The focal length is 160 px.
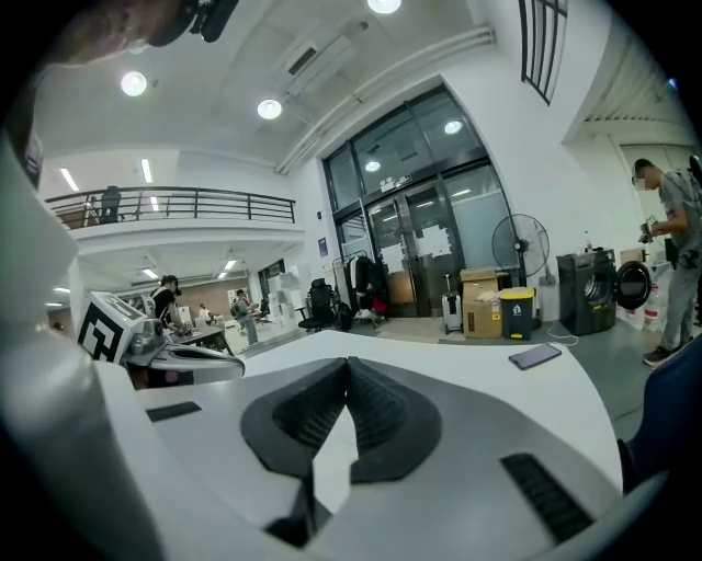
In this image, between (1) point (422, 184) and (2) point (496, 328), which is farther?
(1) point (422, 184)

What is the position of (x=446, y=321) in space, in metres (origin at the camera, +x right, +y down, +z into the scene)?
(1.336, 0.607, 2.066)

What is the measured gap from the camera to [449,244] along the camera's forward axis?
261.6 centimetres

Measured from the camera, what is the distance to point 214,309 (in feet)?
17.035

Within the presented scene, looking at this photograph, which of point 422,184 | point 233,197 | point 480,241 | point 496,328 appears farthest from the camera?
point 233,197

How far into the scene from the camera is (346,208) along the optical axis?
391.2cm

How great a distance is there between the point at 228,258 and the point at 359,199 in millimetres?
4298

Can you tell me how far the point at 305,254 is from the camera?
4.749m

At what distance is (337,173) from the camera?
164.04 inches

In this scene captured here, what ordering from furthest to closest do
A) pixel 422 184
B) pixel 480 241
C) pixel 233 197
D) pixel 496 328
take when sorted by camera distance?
pixel 233 197 > pixel 422 184 > pixel 480 241 > pixel 496 328

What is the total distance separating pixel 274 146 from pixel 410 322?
18.867 ft

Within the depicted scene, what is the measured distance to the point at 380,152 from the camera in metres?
3.282

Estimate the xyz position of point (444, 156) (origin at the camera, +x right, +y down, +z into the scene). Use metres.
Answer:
(1.756, -2.268, 2.426)

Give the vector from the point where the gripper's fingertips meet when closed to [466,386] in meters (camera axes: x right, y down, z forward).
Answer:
(0.298, 0.219, 0.214)

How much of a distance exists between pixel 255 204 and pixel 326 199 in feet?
6.460

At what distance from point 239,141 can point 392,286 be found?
527.7 centimetres

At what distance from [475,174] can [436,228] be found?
1187mm

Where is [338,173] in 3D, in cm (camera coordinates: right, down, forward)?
(-33.1, -288.5, 413.8)

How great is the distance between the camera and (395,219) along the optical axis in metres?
3.211

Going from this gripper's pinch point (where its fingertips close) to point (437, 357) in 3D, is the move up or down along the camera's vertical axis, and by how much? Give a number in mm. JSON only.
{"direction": "down", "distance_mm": 217}

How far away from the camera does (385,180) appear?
3135mm

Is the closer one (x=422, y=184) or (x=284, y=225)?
(x=422, y=184)

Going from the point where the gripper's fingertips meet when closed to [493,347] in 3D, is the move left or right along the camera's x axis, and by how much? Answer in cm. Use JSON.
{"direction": "right", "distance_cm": 47.8}

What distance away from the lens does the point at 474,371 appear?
0.358 meters

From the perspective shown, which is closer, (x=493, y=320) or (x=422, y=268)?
(x=493, y=320)

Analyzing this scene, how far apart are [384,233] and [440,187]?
142.2 cm

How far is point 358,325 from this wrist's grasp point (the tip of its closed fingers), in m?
3.517
